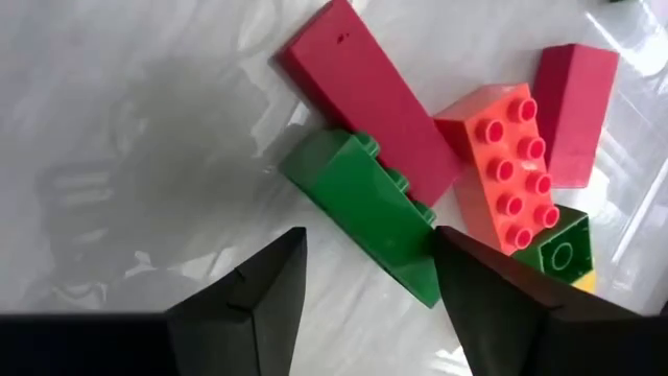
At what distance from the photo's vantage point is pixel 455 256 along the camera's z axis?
0.088 meters

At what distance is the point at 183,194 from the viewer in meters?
0.108

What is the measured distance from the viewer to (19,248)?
95 millimetres

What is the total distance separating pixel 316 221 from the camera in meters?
0.127

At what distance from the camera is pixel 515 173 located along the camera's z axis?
0.126 m

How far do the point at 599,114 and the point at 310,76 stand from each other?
0.444 feet

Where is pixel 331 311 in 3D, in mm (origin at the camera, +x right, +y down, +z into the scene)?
(-1, 50, 139)

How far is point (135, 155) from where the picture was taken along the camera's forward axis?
10.1 centimetres

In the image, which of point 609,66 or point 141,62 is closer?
point 141,62

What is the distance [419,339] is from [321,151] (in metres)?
0.112

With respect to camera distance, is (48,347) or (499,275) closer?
(48,347)

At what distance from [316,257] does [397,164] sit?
0.155ft

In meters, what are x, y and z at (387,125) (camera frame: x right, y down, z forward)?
(0.017, -0.020, 0.110)

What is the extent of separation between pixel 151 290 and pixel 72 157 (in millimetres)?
48

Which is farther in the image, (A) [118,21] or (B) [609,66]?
(B) [609,66]

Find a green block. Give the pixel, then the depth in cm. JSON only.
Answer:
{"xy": [364, 209], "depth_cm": 9.6}

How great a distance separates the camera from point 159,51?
0.097 meters

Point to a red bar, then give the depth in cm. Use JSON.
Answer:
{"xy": [367, 96], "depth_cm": 10.6}

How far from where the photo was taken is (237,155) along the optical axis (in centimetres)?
11.1
